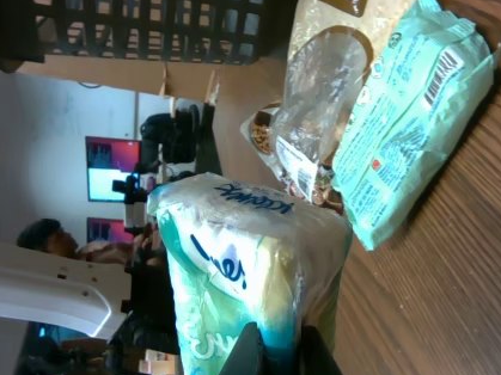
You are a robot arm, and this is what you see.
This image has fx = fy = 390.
Query: What's the span of the green wipes packet at [431, 79] along its longest direction? Answer in centimeters. Tell me briefly.
Result: 12 cm, roughly.
Query: depth from camera for the wipes pack at [257, 246]
Answer in centimeters. Tell me briefly.
Result: I'd estimate 9 cm.
Query: What's the depth of the barcode at [448, 62] in this frame? Answer in centimeters. Tell me briefly.
Result: Looks like 18 cm.
Query: Depth reading at the green wipes packet at [431, 79]? Answer in centimeters. Tell me briefly.
Result: Maybe 19 cm.
